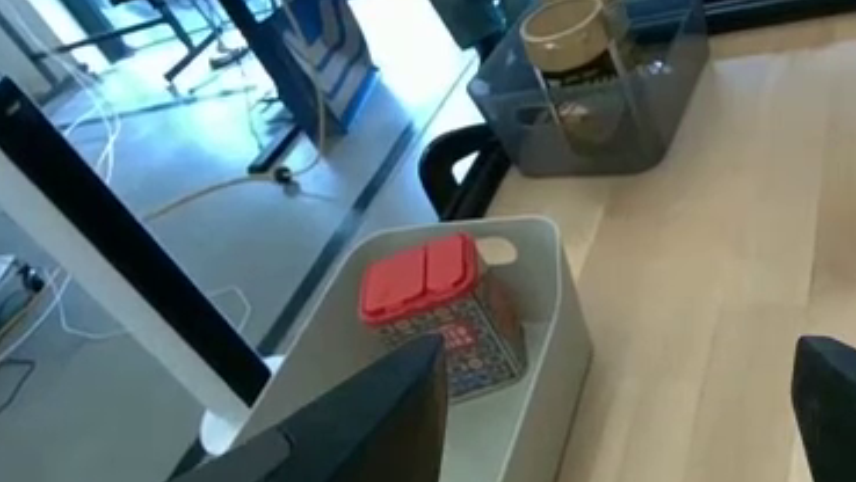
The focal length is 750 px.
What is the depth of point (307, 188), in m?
2.641
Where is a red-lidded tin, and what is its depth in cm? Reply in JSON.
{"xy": [428, 290], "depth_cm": 39.0}
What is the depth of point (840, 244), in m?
0.422
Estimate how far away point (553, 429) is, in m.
0.373
